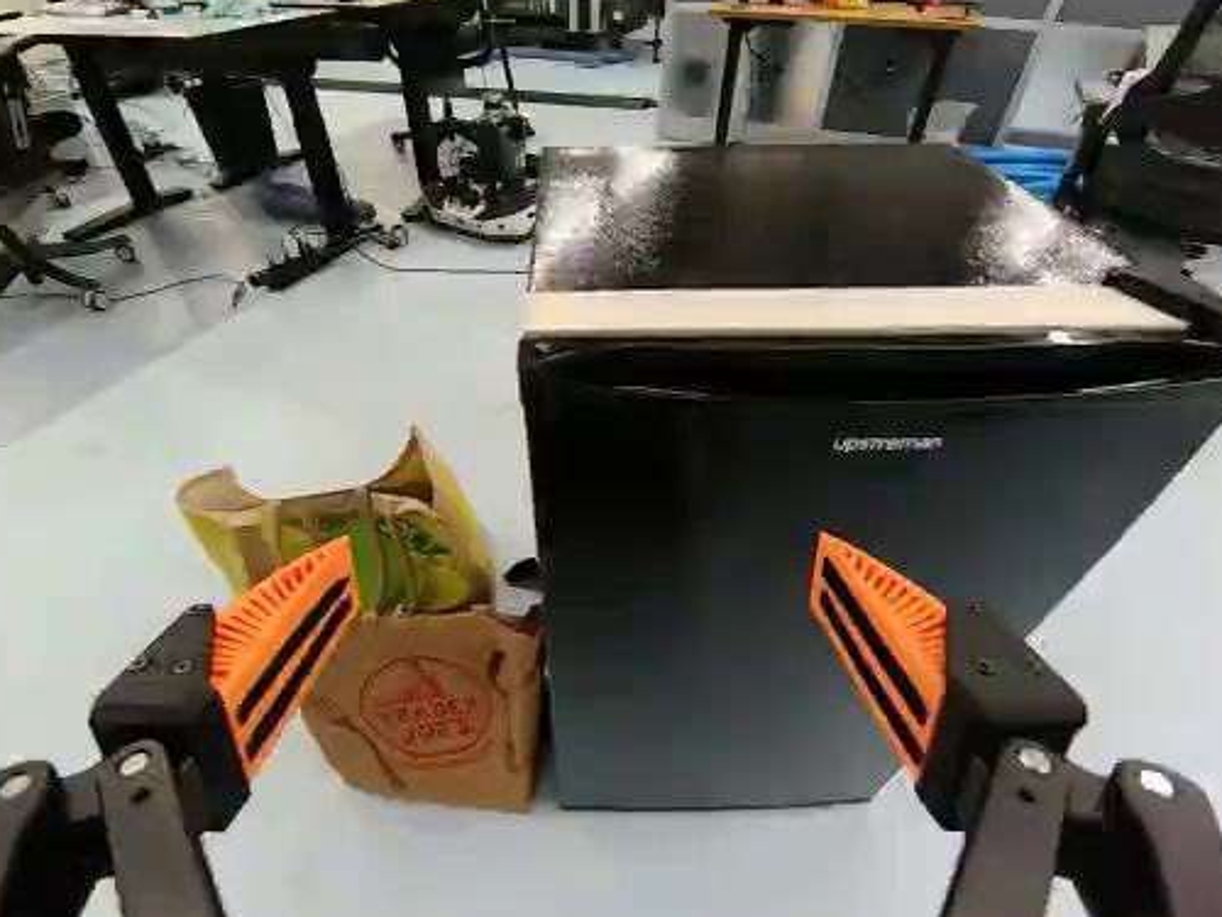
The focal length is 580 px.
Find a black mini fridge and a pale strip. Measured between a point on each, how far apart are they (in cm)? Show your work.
Black mini fridge: at (775, 526), depth ≈ 41.8 cm
Pale strip: at (849, 311), depth ≈ 36.3 cm
Gap in the image plane ≈ 14.6 cm
Depth gap = 41.8 − 36.3 = 5.5 cm
Straight-line distance = √(gap in the image plane² + depth gap²) = √(14.6² + 5.5²) = 15.6 cm
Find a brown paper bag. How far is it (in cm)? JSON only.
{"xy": [426, 720], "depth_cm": 77.6}
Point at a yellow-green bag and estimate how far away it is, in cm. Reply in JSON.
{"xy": [301, 526], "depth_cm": 95.4}
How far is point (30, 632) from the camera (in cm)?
101.6
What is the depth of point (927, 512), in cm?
41.2
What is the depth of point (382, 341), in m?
1.73
